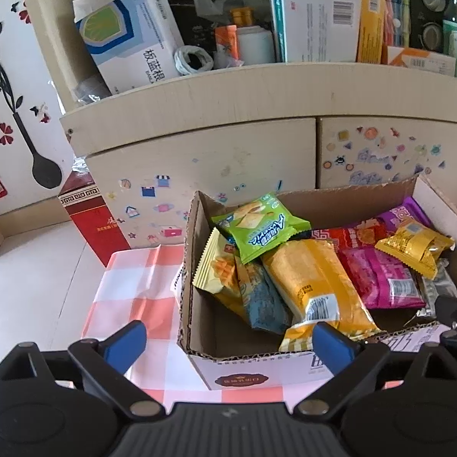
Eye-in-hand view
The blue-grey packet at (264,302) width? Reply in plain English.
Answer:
That'd be about 1.3 in.
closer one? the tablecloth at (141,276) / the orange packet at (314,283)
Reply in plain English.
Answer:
The orange packet, I think.
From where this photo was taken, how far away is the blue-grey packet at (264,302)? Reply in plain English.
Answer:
Depth: 8.6 in.
